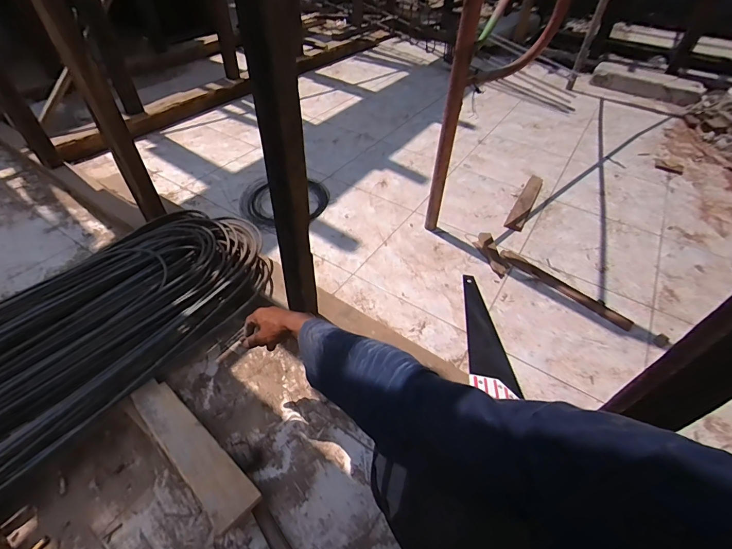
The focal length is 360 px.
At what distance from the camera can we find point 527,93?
210.3cm

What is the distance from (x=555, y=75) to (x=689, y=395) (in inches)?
93.15

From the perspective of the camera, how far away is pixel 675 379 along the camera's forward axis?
0.418 metres

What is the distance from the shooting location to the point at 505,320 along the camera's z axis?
102.3 cm

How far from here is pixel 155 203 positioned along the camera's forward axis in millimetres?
1100

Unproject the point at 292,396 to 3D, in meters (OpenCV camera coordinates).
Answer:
(-0.171, 0.284, 0.841)

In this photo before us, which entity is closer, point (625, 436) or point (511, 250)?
point (625, 436)

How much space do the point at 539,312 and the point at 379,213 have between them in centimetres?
64.1

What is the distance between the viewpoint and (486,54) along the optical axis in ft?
7.569

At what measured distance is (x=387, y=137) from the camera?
175.4 cm

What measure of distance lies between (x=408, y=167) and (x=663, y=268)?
985 mm

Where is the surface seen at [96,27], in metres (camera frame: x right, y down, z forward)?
(-1.066, -0.978, 1.427)

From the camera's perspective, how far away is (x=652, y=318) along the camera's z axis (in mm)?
1034

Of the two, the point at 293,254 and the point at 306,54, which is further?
the point at 306,54

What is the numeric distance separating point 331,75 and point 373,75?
0.895ft

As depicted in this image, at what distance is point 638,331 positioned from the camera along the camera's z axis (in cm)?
100.2

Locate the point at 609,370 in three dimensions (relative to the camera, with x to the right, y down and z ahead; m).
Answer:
(0.627, 0.246, 0.928)

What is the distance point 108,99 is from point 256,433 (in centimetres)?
86.4

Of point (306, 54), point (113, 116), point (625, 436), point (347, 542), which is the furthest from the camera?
point (306, 54)

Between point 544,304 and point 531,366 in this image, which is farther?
point 544,304

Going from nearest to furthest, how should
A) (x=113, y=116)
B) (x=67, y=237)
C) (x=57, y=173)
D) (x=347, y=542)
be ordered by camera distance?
1. (x=347, y=542)
2. (x=113, y=116)
3. (x=67, y=237)
4. (x=57, y=173)

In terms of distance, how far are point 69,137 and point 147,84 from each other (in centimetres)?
101.0

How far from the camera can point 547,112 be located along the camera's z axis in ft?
6.626
